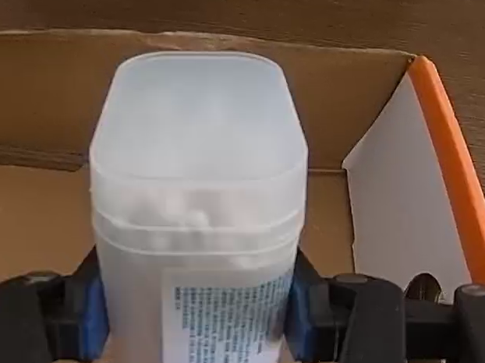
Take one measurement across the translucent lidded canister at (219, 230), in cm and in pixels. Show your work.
Actual span ≈ 3.7 cm
Opposite edges: (93, 230), (302, 230)
Span in pixels = 302 − 93 = 209 px
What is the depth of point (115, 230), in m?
0.097
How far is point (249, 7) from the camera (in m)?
0.363
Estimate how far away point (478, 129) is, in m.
0.285
